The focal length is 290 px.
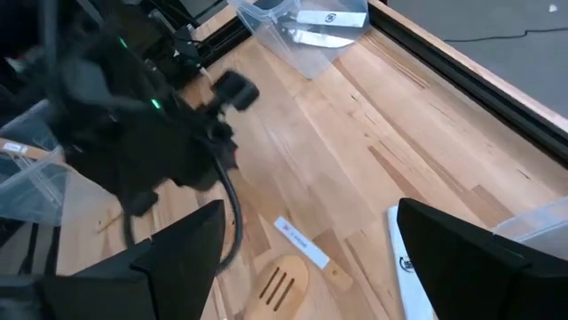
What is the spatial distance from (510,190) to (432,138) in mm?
100

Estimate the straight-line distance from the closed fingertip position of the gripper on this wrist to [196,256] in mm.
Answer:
48

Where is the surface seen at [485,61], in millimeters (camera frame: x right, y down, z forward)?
(887, -440, 1285)

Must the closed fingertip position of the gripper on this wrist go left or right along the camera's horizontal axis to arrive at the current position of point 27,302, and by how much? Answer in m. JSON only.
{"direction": "left", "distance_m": 0.043}

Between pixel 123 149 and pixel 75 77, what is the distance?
0.156 feet

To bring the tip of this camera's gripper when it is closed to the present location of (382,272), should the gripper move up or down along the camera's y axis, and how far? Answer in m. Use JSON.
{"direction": "down", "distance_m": 0.104}

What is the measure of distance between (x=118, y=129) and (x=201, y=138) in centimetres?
7.6

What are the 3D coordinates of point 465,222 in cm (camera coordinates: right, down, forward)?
(5.1, 1.8, 8.3)

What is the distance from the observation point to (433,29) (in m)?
1.492

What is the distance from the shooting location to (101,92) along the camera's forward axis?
0.541 feet

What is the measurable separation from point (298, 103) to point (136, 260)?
436 millimetres

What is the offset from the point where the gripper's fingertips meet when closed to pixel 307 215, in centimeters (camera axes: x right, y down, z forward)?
(1.3, 5.5, 27.0)

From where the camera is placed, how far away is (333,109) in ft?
1.461

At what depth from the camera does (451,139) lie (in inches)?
13.75

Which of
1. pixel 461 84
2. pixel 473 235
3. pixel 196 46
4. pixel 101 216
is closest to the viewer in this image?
pixel 473 235

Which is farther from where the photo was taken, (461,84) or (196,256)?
(461,84)

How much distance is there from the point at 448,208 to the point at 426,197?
2.5 cm

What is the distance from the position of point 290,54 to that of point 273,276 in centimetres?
33.7

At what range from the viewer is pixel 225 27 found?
0.673m

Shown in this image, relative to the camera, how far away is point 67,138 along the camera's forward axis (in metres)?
0.160

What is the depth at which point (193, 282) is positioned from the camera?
78mm

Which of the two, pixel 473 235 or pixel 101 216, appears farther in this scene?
pixel 101 216

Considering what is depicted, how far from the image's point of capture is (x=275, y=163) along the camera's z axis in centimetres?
44.1

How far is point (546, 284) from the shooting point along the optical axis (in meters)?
0.052

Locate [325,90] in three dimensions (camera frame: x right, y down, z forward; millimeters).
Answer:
(59, -113, 470)

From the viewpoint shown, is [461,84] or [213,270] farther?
[461,84]

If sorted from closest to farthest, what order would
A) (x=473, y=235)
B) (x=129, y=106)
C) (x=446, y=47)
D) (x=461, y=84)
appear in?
1. (x=473, y=235)
2. (x=129, y=106)
3. (x=461, y=84)
4. (x=446, y=47)
